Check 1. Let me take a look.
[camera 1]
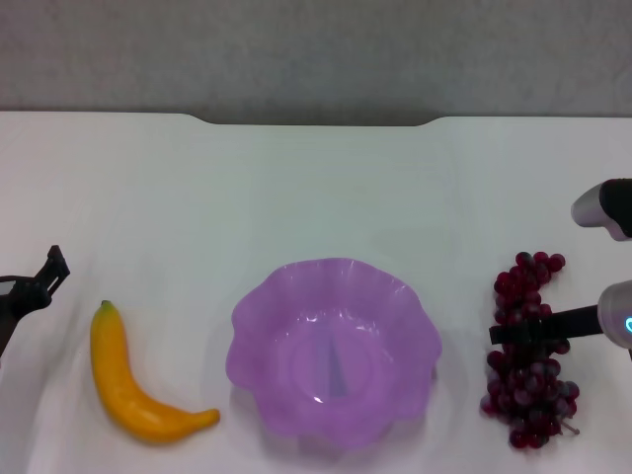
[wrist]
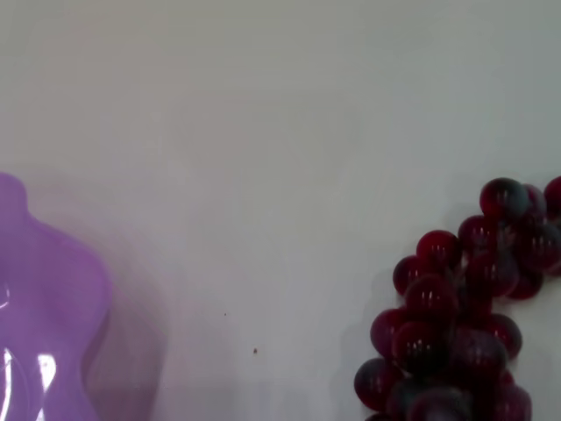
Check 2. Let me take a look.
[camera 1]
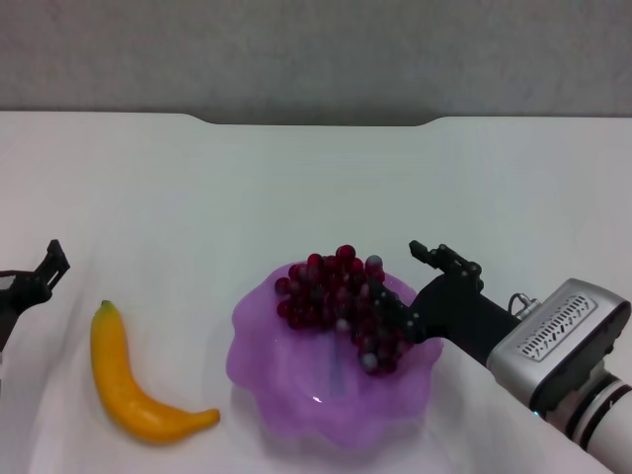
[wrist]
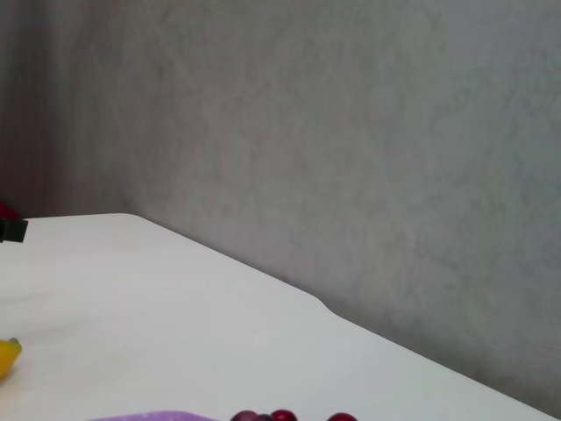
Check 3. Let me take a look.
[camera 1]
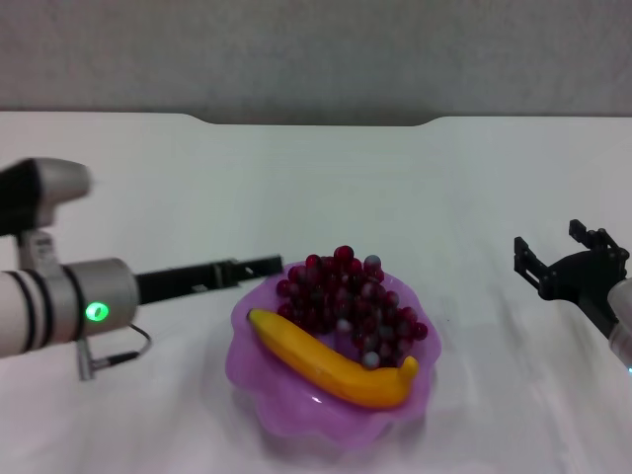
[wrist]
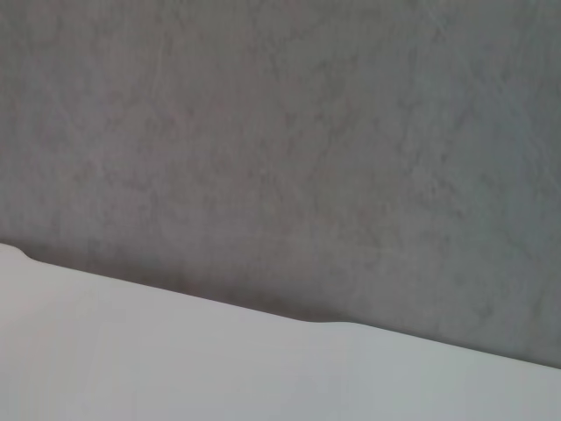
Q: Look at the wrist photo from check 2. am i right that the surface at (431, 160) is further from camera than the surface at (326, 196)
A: No.
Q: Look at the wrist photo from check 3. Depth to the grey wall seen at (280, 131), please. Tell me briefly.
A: About 518 mm.
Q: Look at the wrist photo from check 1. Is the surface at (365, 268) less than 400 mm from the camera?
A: Yes.
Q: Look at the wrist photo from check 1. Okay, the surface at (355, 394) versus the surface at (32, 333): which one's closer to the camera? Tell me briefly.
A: Should be the surface at (355, 394).
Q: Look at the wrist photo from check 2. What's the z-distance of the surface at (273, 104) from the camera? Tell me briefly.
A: Estimated at 738 mm.
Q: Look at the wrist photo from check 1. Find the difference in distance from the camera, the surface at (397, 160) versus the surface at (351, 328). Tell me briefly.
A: It's 41 mm deeper.
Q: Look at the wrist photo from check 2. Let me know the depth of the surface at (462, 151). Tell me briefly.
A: 564 mm from the camera.
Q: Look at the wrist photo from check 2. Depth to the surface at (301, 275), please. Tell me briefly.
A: Estimated at 729 mm.
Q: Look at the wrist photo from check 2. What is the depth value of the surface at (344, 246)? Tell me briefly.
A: Its depth is about 675 mm.
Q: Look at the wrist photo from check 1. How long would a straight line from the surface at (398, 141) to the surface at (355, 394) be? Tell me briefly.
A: Best guess: 139 mm.
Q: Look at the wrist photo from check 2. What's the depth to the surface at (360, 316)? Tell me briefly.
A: The surface at (360, 316) sits about 673 mm away.
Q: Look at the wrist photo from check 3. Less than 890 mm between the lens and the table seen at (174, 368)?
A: Yes.
